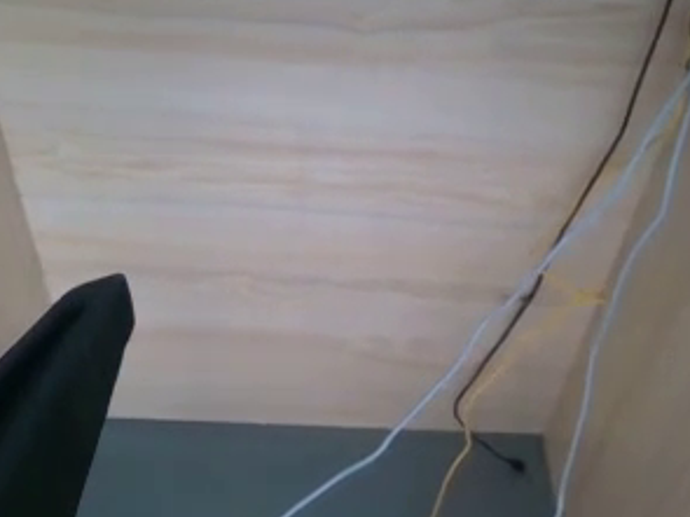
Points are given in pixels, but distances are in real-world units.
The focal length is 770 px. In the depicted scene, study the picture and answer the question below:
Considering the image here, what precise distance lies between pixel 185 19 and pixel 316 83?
140 millimetres

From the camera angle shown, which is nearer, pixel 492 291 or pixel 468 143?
pixel 468 143

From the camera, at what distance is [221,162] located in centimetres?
89.9

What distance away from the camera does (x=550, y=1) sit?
2.553 feet

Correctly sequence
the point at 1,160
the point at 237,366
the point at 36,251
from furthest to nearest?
the point at 237,366, the point at 36,251, the point at 1,160

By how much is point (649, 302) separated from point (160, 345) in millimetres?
632

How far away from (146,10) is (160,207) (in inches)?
9.12

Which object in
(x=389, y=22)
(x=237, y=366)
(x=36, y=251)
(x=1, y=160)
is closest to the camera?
(x=389, y=22)

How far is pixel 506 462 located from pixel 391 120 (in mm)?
570

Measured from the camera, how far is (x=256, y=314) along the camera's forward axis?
3.426ft

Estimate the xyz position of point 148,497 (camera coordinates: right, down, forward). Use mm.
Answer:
(-275, 340, 1102)

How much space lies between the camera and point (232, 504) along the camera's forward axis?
3.595 feet

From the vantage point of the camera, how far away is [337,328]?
3.485ft

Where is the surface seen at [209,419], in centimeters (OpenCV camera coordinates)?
(-20.2, 24.8, 118.7)

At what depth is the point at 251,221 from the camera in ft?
3.115

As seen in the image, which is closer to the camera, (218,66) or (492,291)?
(218,66)

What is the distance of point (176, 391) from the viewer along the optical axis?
3.762 ft

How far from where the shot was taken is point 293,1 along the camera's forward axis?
78.5 centimetres

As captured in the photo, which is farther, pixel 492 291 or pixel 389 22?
pixel 492 291

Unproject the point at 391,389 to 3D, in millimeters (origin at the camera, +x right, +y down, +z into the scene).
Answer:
(70, 195, 1137)

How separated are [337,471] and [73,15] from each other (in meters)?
0.688

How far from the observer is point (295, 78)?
0.835 metres

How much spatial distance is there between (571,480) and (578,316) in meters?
0.232
